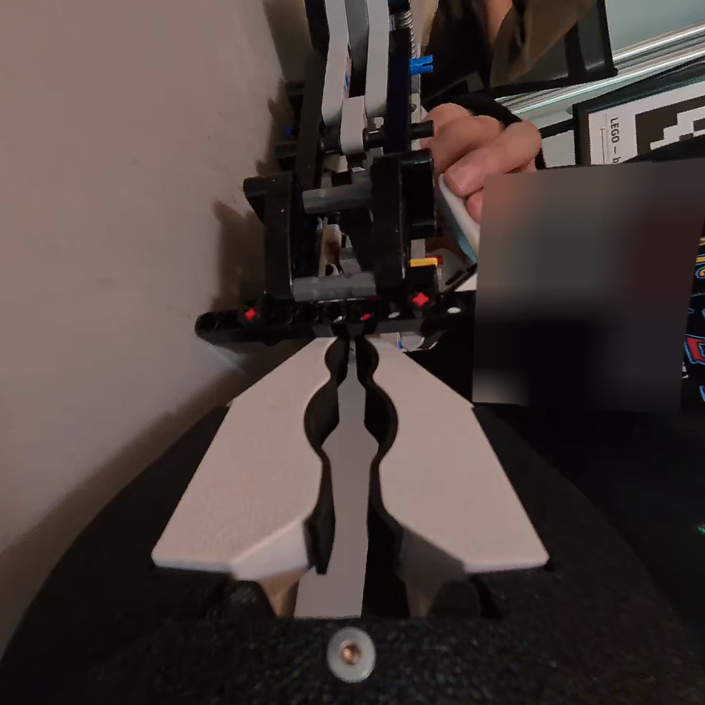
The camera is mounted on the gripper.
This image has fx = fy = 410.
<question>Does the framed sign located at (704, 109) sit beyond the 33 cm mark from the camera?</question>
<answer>yes</answer>
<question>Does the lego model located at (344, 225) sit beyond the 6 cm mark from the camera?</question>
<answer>yes</answer>
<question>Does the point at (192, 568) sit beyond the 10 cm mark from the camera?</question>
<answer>no</answer>
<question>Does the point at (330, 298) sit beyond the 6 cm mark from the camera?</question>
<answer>yes</answer>
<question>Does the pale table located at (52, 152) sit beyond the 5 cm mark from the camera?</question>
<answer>yes</answer>
